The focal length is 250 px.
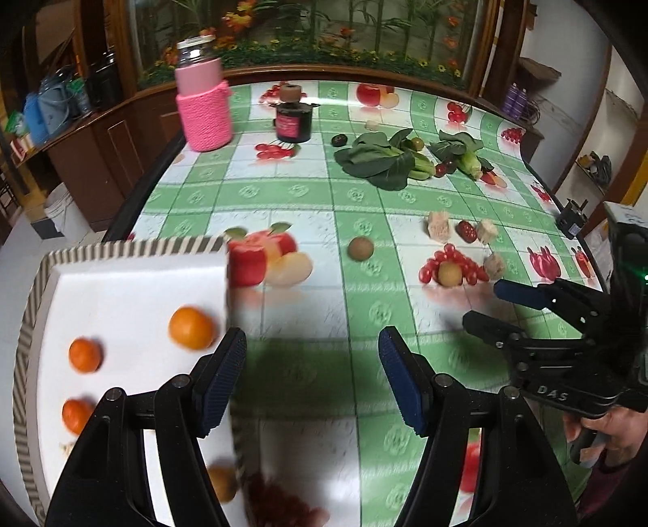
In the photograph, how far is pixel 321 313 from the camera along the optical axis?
0.198 meters

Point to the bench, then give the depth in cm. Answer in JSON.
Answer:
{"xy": [300, 195], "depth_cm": 27.9}

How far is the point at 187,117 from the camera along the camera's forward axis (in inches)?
11.16

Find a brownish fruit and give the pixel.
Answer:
(222, 483)

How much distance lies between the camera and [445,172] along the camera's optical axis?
324 mm

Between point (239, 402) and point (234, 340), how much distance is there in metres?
0.083

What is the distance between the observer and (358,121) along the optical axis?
42.0 centimetres

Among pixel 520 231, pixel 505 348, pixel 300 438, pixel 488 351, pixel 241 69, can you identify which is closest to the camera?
pixel 505 348

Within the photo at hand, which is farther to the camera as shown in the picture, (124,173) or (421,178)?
(124,173)

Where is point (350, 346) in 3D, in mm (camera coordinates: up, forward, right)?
(-62, 183, 29)

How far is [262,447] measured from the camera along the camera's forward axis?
5.30 inches

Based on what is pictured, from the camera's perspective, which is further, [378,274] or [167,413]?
[378,274]

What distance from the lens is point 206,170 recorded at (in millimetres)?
308

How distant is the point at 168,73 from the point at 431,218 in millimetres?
1281

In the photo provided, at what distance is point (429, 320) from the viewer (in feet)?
0.647

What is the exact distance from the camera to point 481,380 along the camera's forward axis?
163 millimetres

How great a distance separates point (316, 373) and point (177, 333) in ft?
0.337

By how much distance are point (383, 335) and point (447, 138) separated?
0.411 meters

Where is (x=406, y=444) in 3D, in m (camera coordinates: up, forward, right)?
(-0.129, 0.137, 0.068)

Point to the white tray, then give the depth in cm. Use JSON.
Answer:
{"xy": [122, 292], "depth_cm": 18.2}
